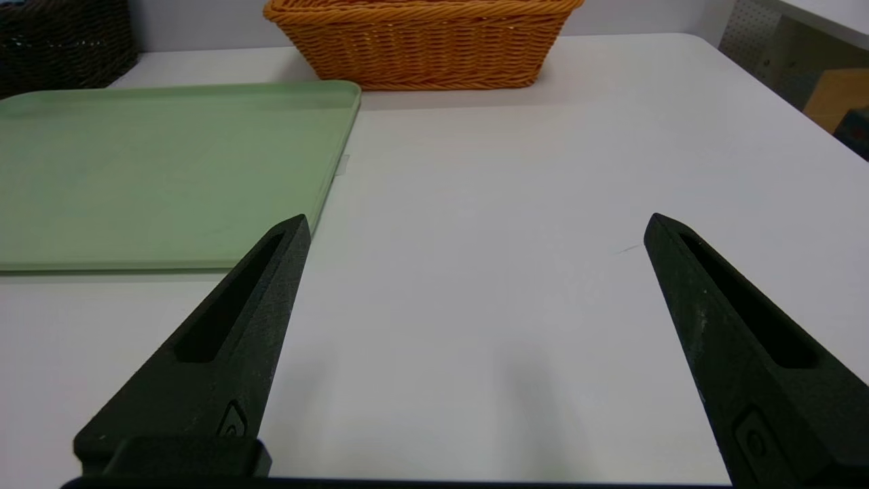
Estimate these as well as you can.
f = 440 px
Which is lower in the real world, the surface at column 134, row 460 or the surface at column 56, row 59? The surface at column 56, row 59
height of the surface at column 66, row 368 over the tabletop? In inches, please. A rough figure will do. 0 inches
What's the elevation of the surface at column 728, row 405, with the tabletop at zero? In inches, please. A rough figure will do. 4 inches
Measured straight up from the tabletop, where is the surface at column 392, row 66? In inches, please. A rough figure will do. 1 inch
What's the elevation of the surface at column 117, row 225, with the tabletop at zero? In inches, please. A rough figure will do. 0 inches
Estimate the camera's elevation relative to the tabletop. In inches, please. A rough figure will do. 7 inches
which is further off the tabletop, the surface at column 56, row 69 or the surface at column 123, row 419 The surface at column 123, row 419
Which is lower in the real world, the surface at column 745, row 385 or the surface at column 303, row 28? The surface at column 303, row 28
